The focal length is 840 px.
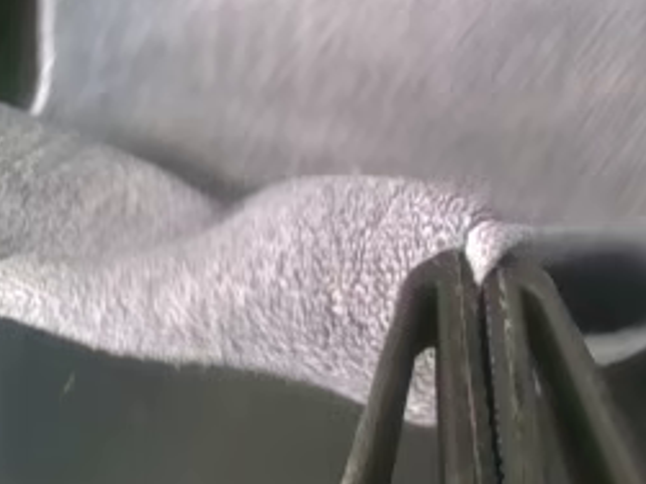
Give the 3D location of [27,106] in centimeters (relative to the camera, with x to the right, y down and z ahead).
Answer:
(-14.4, -6.5, 43.4)

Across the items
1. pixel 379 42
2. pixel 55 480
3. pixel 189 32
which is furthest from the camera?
pixel 55 480

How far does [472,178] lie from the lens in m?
0.269

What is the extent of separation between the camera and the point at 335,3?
0.300 m

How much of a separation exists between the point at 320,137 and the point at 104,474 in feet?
0.739

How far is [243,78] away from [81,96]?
0.339 feet

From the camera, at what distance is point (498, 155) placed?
26.3 centimetres

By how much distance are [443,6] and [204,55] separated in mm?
110

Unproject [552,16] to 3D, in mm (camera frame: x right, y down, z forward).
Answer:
(69, -67, 250)

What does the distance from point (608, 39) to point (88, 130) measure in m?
0.242

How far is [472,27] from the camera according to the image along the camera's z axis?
267 millimetres

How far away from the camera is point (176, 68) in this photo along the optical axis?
1.158 ft

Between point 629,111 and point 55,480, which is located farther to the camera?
point 55,480

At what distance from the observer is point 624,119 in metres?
0.237

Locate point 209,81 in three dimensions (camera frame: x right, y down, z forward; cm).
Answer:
(-4.3, -6.2, 34.1)

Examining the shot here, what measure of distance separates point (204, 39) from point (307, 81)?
5.6 cm

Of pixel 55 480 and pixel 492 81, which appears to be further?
pixel 55 480

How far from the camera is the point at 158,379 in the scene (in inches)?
15.45

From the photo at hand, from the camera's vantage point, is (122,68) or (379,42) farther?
(122,68)

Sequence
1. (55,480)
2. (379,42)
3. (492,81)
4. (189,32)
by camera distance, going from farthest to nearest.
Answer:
1. (55,480)
2. (189,32)
3. (379,42)
4. (492,81)

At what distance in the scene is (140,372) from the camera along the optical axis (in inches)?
15.74

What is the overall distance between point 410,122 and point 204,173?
100 millimetres

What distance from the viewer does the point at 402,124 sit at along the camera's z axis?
285 millimetres
